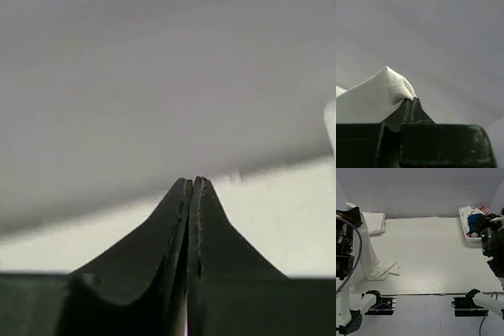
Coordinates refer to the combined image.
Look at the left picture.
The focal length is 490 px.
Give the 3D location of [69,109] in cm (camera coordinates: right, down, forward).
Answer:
(-15.0, -9.1, 76.6)

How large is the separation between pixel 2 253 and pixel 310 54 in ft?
2.10

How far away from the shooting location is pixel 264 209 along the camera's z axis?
2.520 feet

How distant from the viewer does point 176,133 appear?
79.4 cm

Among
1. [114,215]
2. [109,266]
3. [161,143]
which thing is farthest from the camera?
[114,215]

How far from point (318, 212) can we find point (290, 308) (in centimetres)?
72.8

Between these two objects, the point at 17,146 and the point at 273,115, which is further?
the point at 17,146

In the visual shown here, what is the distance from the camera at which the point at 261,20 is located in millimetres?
646

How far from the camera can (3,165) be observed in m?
0.86

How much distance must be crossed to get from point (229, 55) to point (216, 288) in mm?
679

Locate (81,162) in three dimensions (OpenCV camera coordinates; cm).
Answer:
(-14.4, -0.9, 84.6)

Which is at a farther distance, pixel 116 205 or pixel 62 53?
pixel 116 205

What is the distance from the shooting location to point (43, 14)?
654 mm

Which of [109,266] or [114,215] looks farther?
[114,215]

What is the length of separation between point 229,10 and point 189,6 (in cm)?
5.4

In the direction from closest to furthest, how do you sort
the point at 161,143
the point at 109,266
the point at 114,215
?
the point at 109,266 → the point at 161,143 → the point at 114,215

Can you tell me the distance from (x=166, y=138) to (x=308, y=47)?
0.874 ft

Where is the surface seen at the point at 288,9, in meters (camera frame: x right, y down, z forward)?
(0.161, -0.212, 0.632)

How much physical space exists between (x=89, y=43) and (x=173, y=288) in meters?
0.64

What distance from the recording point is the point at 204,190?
13.3 cm

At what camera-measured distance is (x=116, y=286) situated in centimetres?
7.4

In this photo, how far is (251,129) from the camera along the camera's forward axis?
30.76 inches

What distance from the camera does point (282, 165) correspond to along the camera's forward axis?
2.723 feet
